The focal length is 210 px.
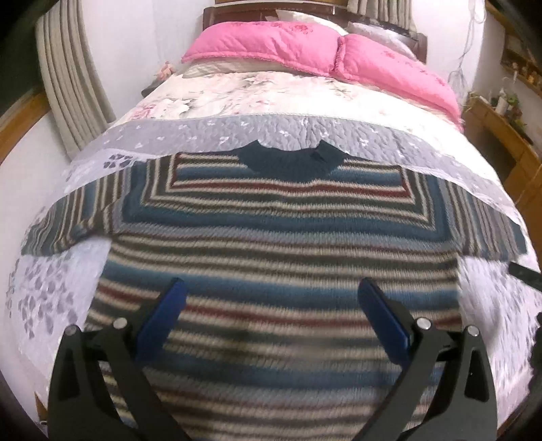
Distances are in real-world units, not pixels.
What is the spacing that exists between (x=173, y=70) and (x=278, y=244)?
174.6cm

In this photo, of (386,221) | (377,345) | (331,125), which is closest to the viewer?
(377,345)

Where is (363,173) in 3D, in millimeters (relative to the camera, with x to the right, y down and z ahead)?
(155, -84, 323)

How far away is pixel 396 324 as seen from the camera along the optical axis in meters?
0.070

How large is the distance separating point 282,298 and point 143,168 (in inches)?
13.18

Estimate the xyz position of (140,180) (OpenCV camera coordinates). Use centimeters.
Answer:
(-23.7, -7.7, 31.7)

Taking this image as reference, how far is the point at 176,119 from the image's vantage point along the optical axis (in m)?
0.456

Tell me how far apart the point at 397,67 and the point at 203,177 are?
34.27 inches

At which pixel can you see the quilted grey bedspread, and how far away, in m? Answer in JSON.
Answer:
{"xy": [305, 126], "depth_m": 0.412}

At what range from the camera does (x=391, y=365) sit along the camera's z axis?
0.163 m

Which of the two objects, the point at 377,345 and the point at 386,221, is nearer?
the point at 377,345

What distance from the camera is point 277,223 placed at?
283mm

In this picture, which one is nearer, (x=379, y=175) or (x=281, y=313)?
(x=281, y=313)

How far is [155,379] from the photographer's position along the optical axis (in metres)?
0.150

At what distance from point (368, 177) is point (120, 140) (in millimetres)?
573

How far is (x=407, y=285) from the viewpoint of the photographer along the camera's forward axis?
0.713ft

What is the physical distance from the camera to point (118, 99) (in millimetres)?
912

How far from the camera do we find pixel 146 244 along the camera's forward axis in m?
0.253
